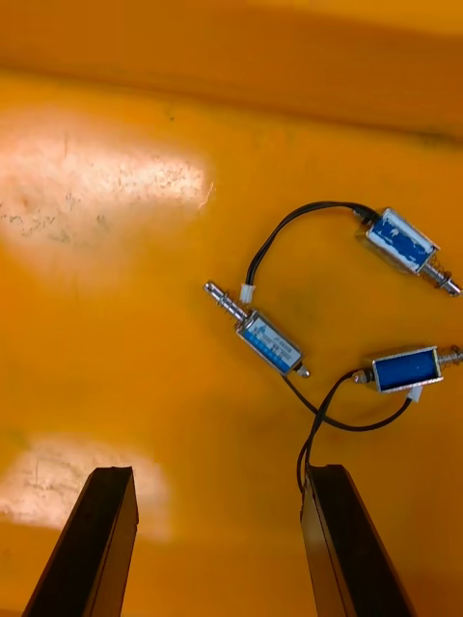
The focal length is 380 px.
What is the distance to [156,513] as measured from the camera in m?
0.192

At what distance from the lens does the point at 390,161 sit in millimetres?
168

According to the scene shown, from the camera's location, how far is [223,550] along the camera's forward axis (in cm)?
19.5

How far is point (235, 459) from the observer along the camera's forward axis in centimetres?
18.8

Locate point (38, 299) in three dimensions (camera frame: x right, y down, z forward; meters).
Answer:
(-0.086, 0.000, 0.176)

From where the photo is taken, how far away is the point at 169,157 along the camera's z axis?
0.551 ft

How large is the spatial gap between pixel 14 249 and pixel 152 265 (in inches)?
2.52

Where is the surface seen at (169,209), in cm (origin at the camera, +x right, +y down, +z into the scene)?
(-2.4, -4.0, 17.1)

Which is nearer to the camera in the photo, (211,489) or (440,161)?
(440,161)

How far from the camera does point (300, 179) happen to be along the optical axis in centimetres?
16.9

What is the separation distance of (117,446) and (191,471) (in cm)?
3.9

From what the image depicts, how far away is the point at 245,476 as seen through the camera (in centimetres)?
18.9

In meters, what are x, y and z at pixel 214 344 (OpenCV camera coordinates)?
(-0.004, 0.022, 0.180)

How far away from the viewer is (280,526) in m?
0.193

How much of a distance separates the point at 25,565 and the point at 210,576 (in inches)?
3.82

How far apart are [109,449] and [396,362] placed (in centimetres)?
14.2

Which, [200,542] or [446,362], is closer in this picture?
[446,362]

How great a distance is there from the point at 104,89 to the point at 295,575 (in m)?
0.255

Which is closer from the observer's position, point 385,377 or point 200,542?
point 385,377

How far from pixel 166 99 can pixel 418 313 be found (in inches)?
5.93

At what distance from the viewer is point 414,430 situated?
185 mm
